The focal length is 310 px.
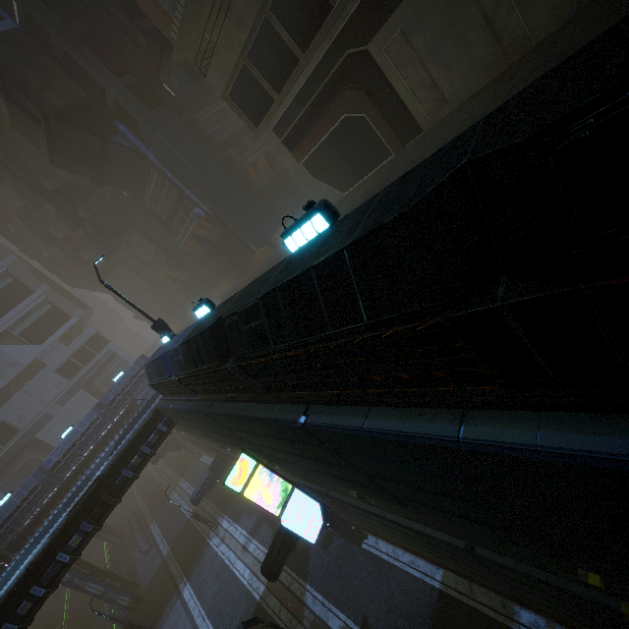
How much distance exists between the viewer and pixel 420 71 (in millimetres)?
13398

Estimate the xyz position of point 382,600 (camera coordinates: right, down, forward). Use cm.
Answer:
(307, 1282, 1412)

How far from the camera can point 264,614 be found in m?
18.0

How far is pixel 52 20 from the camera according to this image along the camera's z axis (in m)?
20.6

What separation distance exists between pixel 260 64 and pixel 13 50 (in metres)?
18.5

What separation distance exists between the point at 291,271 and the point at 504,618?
14.6 metres

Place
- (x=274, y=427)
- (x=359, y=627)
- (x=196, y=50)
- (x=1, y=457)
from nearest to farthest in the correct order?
(x=274, y=427) → (x=359, y=627) → (x=196, y=50) → (x=1, y=457)

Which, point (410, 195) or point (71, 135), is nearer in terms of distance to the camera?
point (410, 195)

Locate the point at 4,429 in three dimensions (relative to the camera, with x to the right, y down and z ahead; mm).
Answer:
(-42241, 15732, 42844)

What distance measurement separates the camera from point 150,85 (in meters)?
23.6

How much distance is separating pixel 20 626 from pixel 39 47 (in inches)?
1333

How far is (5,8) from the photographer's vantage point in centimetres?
2111

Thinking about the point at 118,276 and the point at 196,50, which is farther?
the point at 118,276

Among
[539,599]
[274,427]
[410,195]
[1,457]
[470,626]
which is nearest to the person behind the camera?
[410,195]

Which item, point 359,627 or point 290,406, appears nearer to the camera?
point 290,406

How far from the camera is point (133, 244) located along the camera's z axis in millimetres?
37969

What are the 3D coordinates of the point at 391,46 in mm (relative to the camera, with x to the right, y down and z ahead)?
(3243, -11257, 13219)

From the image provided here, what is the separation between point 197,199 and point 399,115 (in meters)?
17.9

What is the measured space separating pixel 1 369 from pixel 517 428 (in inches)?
2414

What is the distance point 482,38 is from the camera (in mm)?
11797

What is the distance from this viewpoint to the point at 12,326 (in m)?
45.7

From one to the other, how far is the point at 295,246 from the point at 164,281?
40.0 meters

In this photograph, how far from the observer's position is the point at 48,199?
3222 centimetres
